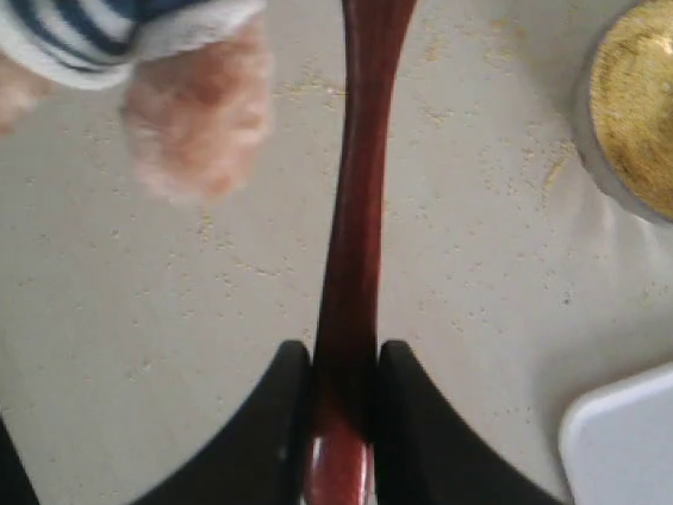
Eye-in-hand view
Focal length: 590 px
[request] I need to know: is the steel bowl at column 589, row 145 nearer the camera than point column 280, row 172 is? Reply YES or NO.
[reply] YES
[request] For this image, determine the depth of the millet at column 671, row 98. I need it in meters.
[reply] roughly 0.342 meters
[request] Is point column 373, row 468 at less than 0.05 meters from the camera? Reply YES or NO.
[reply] NO
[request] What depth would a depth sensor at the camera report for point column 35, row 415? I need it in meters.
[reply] roughly 0.370 meters
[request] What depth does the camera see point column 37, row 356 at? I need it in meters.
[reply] roughly 0.371 meters
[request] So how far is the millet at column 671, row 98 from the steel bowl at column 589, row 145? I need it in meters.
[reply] roughly 0.065 meters
